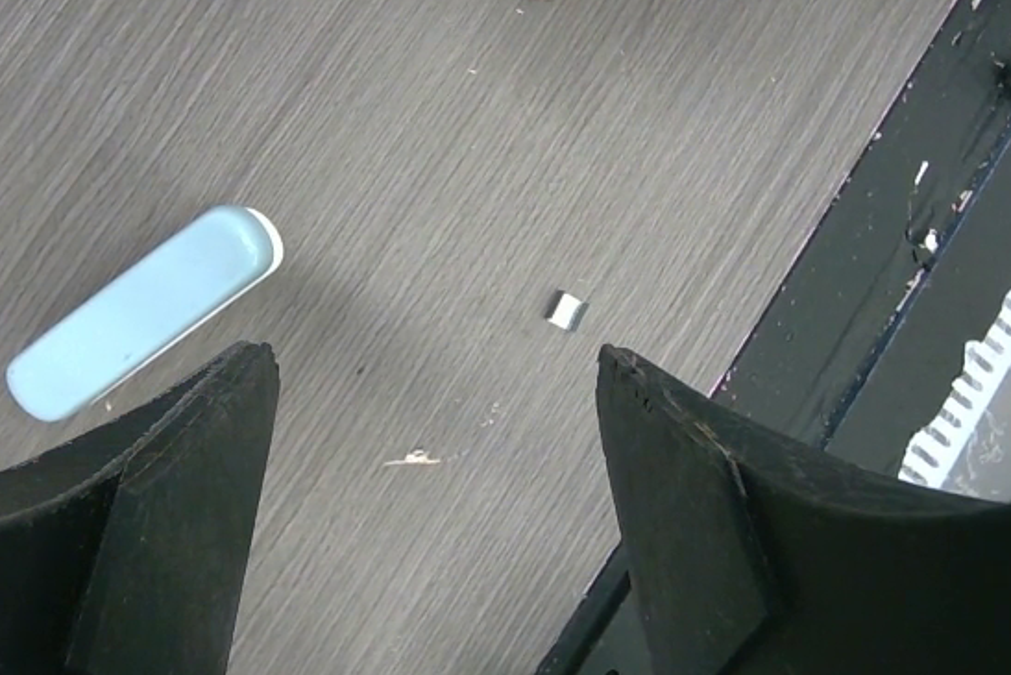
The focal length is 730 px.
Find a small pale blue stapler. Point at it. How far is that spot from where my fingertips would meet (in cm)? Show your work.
Where the fingertips would meet: pixel (432, 357), depth ≈ 14.9 cm
Small pale blue stapler: pixel (143, 315), depth ≈ 24.4 cm
Forward = object depth - fingertip depth = 24.4 - 14.9 = 9.5 cm
Right of the fingertips ≈ -10.0 cm
Down from the fingertips ≈ -0.2 cm
Straight-line distance = √(forward² + right² + down²) = √(9.5² + (-10.0)² + (-0.2)²) = 13.8 cm
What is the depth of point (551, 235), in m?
0.319
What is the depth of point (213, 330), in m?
0.295
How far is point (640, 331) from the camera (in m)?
0.326
